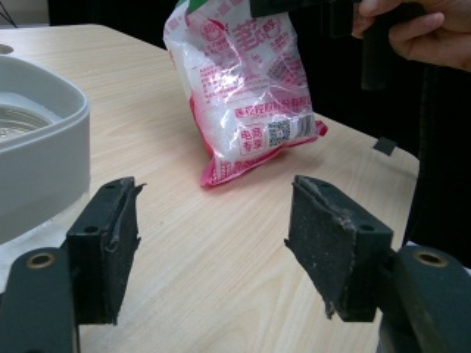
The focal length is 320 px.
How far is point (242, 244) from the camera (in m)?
0.22
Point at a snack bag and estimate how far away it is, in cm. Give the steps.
Position in the image: (231, 49)
Edges: (187, 96), (302, 65)
Size in pixels = √((302 - 187)² + (96 - 65)²) = 119 px
Physical size ≈ 11.3 cm
Depth = focal length · physical size / size in pixels = 320 · 11.3 / 119 = 30.4 cm
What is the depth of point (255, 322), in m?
0.17
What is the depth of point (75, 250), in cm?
7.1
